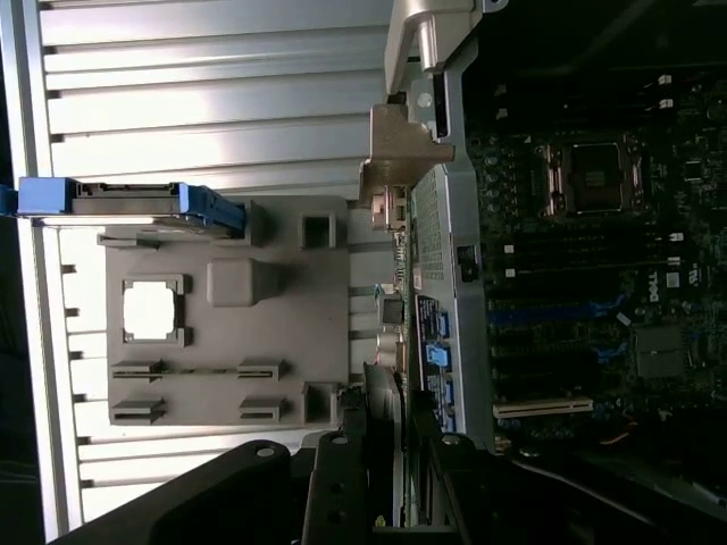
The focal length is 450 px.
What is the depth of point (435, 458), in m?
0.104
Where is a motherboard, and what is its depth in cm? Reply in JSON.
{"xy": [602, 170], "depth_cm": 39.1}
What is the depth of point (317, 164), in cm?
40.9
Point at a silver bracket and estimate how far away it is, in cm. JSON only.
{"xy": [443, 23], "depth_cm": 24.3}
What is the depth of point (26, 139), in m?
0.403
